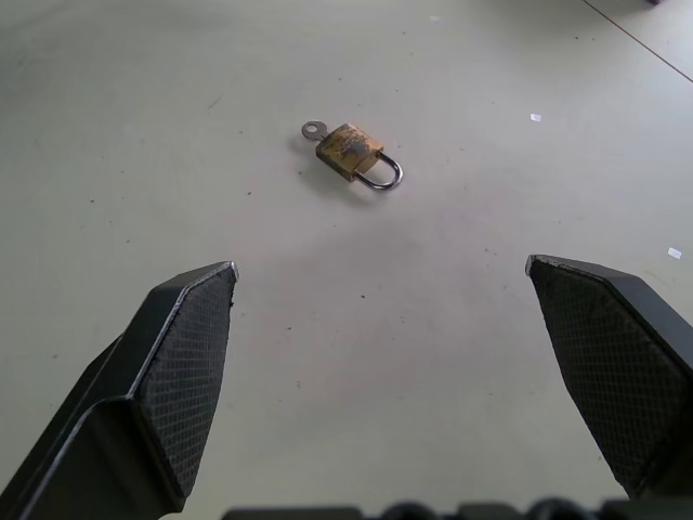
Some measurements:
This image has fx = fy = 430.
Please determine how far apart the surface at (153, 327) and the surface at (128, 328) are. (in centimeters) I'd say 0.4 centimeters.
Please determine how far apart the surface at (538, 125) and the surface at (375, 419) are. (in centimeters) I'd say 15.9 centimeters.
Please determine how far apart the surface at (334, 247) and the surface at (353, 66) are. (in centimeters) I'd say 11.1 centimeters.
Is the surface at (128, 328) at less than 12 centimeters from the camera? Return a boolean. True
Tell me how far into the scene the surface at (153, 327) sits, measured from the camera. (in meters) Roughly 0.067 meters from the viewpoint.
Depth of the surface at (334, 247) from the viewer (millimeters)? The depth is 172 millimeters.
